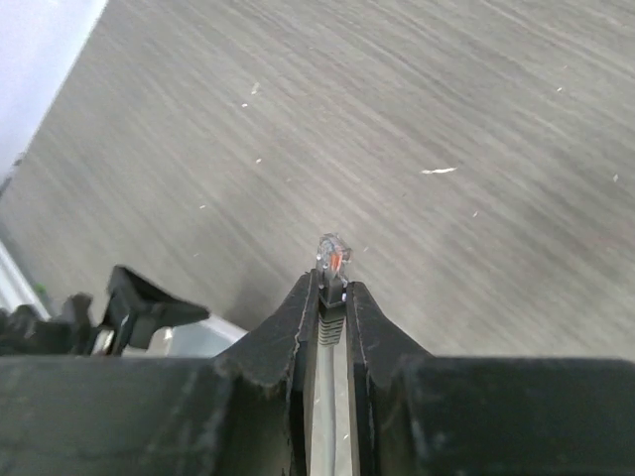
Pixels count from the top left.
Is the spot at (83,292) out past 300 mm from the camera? yes
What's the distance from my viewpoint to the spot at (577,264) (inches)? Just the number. 10.4
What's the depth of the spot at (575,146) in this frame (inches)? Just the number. 10.6
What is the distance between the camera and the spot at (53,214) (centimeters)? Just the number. 51.3
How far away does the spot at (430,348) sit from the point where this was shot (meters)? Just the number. 0.305
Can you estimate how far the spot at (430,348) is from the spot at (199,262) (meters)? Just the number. 0.224
